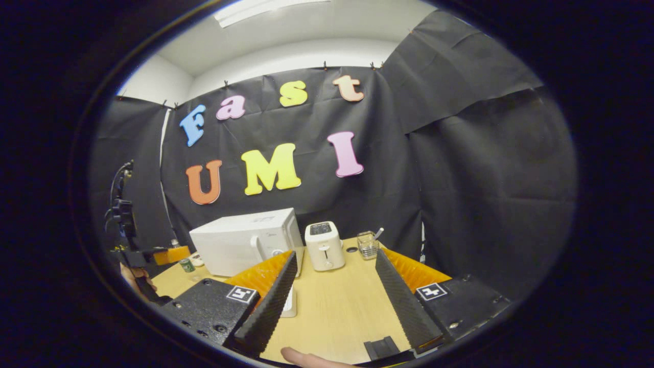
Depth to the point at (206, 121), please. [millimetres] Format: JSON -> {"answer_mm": 853}
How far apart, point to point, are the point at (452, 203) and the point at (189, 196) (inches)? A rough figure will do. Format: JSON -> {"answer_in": 61}
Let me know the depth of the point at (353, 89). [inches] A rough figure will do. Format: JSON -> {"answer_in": 38}
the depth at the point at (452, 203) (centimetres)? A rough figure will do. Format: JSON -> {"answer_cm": 64}
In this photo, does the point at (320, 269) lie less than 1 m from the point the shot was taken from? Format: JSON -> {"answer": true}
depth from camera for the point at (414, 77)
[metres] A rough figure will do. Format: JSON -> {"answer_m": 0.66}
